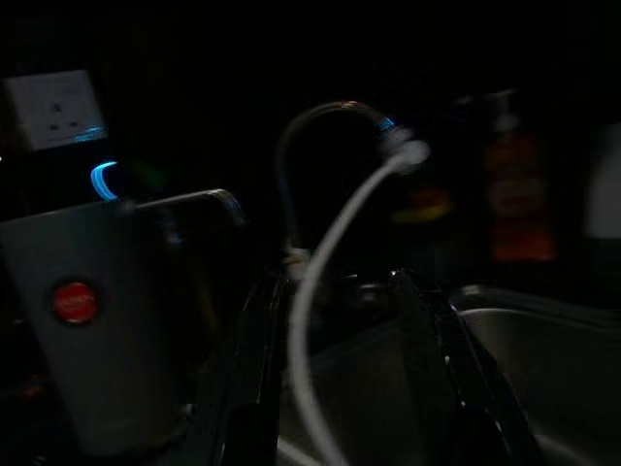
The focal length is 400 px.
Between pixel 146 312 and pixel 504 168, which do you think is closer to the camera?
pixel 146 312

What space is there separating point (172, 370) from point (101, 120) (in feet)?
1.044

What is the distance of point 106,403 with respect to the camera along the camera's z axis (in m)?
0.392

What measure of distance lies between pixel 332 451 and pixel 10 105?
0.512 metres

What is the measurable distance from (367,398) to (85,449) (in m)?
0.340

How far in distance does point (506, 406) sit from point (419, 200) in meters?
0.600

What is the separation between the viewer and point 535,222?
2.014 ft

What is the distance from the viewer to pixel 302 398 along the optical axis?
366 mm

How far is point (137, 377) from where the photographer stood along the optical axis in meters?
0.402

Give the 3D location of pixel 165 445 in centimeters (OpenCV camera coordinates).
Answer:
(-16.4, 23.5, 42.7)

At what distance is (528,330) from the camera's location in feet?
1.786

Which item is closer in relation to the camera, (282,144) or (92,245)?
(92,245)

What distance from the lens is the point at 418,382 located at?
0.257ft

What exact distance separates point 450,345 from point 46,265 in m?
0.396

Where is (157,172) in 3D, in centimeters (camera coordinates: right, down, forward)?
(-19.4, -7.1, 48.4)

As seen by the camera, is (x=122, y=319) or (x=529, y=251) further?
(x=529, y=251)

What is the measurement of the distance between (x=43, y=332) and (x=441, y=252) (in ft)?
1.799

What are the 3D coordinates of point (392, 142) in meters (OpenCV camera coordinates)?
(0.101, -0.115, 0.517)

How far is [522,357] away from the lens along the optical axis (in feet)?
1.822

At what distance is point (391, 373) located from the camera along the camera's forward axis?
0.560 meters

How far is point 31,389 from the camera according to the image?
18.59 inches
